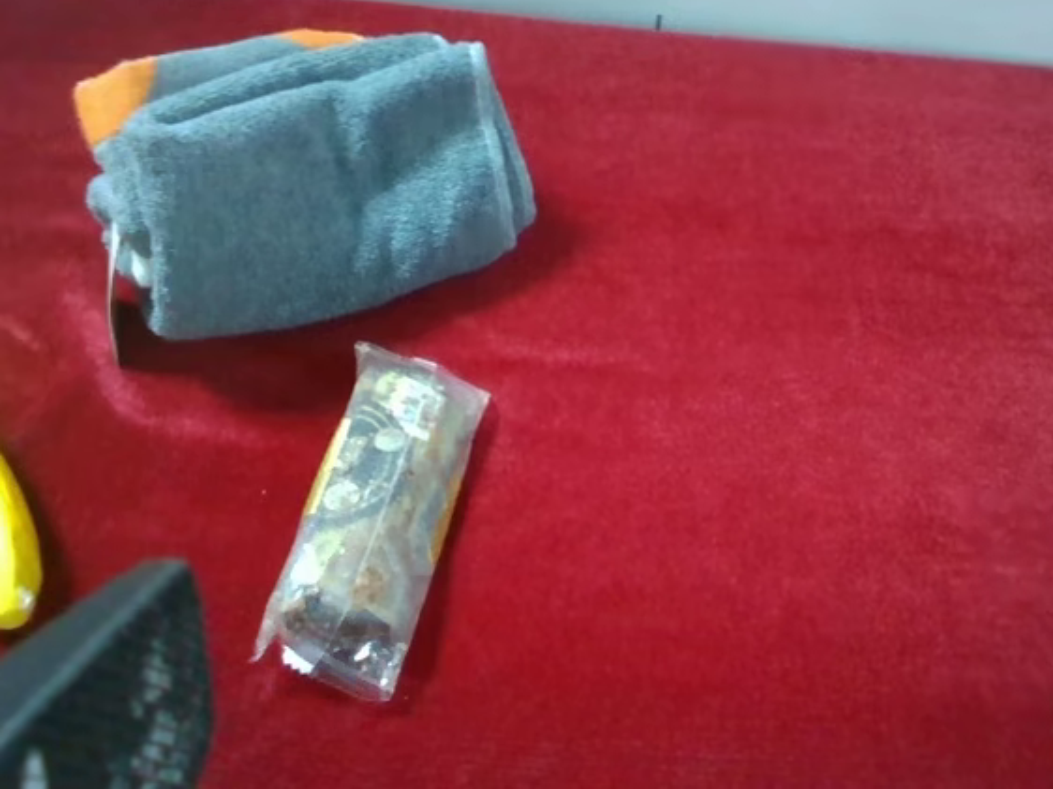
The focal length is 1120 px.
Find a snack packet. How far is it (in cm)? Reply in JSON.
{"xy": [377, 518], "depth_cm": 40.3}
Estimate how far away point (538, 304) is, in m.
0.514
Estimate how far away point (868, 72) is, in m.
0.649
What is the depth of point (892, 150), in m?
0.603
